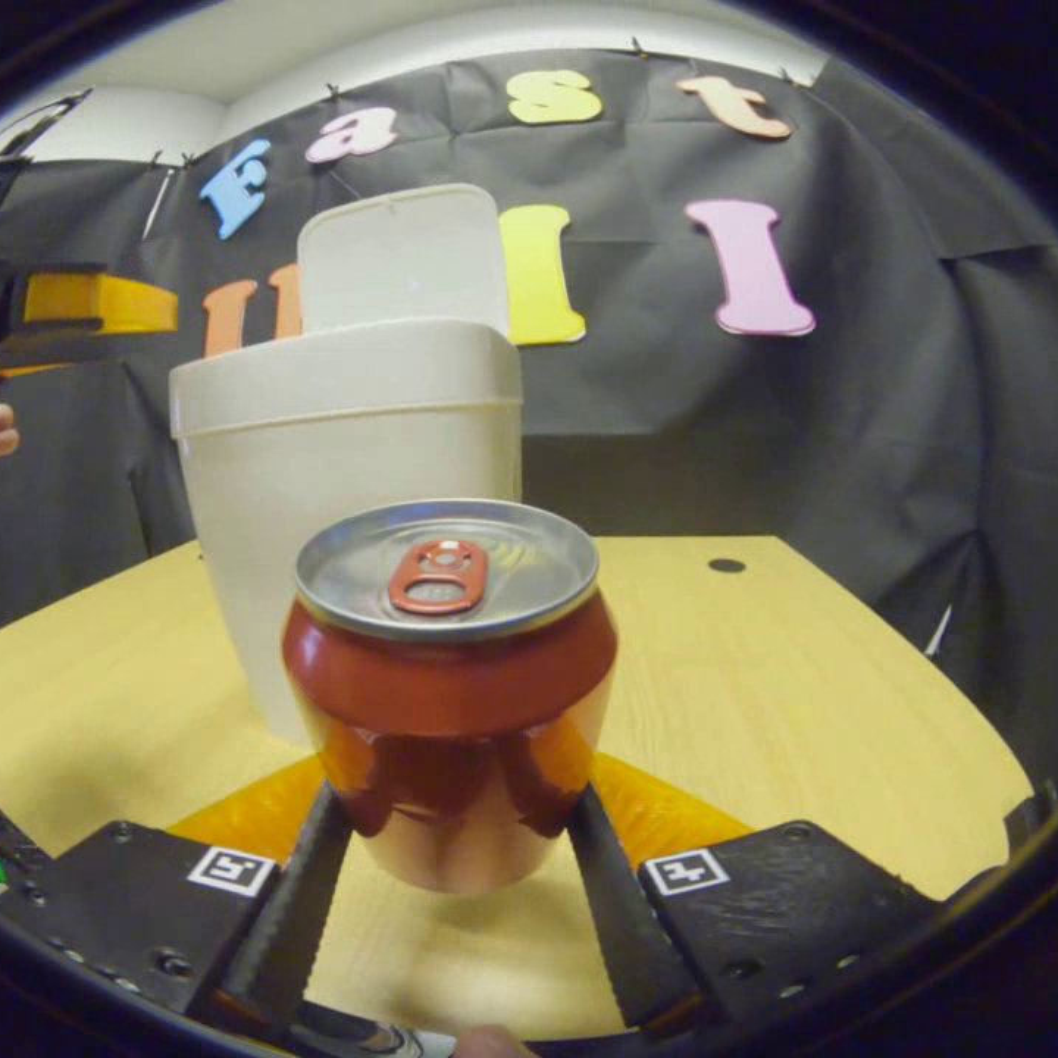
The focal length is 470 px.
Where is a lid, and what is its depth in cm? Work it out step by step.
Location: (437, 570)
Edge pixels: (297, 570), (597, 570)
Apparent span = 597 - 297 = 300 px
Physical span ≈ 5.5 cm
Depth = focal length · physical span / apparent span = 470 · 5.5 / 300 = 8.6 cm
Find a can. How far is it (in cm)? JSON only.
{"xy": [450, 634], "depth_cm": 6.8}
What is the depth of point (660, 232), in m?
0.547
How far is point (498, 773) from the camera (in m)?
0.074
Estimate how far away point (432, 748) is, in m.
0.069
